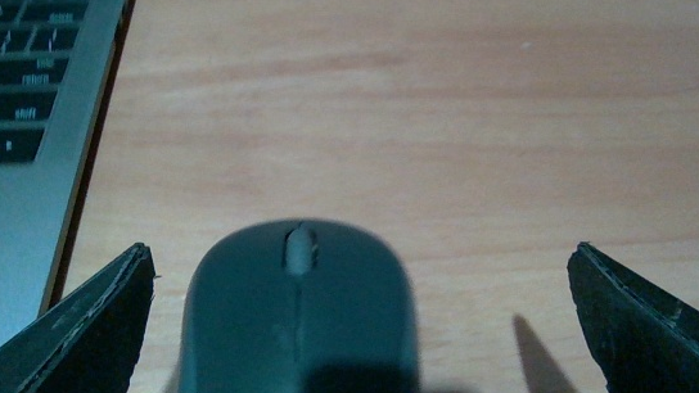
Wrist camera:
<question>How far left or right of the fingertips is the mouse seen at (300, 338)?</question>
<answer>0.4 in to the left.</answer>
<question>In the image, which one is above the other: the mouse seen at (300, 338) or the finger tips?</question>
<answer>The finger tips.</answer>
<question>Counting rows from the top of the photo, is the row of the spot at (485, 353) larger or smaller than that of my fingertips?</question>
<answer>Larger.</answer>
